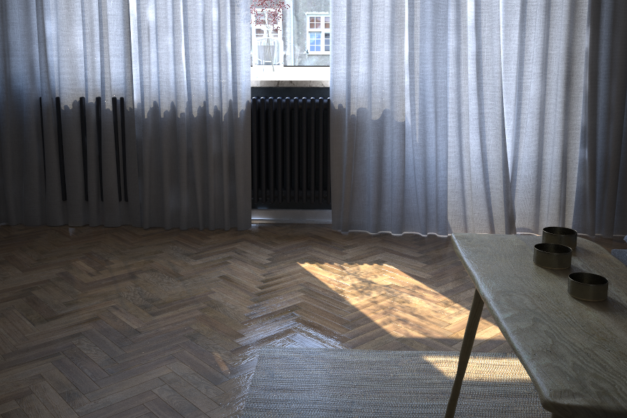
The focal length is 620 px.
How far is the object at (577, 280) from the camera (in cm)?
122.5
